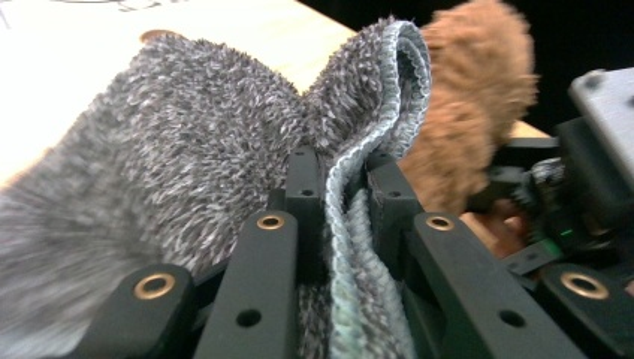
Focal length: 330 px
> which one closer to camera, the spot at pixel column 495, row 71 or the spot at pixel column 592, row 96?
the spot at pixel column 592, row 96
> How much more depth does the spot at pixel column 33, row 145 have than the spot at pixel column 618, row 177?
5.6 in
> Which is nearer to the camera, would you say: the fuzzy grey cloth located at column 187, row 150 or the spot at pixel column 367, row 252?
the spot at pixel column 367, row 252
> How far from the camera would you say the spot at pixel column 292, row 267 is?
2.5 in
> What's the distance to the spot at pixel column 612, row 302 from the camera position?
2.2 in
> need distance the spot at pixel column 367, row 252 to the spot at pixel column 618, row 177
3.9 in
